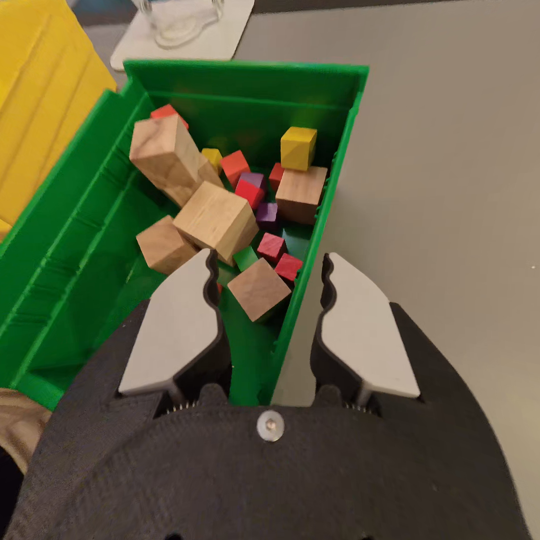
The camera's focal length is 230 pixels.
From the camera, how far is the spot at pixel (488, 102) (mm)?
239mm
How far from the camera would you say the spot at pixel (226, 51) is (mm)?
338mm
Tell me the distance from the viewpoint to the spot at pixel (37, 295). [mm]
179mm
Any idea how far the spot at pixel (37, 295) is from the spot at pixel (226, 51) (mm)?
398mm
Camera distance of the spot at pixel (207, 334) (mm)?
75mm
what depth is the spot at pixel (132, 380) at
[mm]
61mm
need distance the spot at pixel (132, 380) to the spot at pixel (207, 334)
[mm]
23mm
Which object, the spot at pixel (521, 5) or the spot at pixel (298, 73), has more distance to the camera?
the spot at pixel (521, 5)
